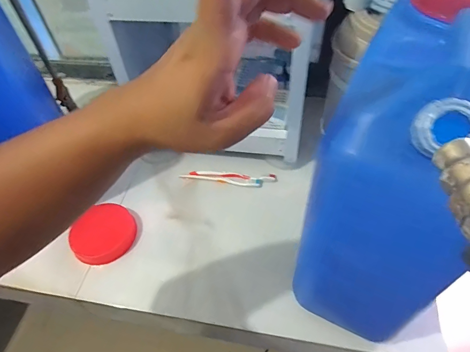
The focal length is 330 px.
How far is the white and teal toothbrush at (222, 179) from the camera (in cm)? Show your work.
Opposite edges: (182, 175), (261, 186)
Physical size parallel to the image plane ≈ 17.1 cm
Size in pixels = √((261 − 182)² + (186 − 175)²) = 80 px
Distance from the camera = focal length × physical size ÷ size in pixels = 330 × 17.1 ÷ 80 = 70.5 cm
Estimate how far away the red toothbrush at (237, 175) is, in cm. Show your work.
Opposite edges: (188, 174), (277, 177)
Physical size parallel to the image plane ≈ 19.4 cm
Size in pixels = √((277 − 188)² + (177 − 174)²) = 89 px
Distance from the camera = focal length × physical size ÷ size in pixels = 330 × 19.4 ÷ 89 = 71.9 cm
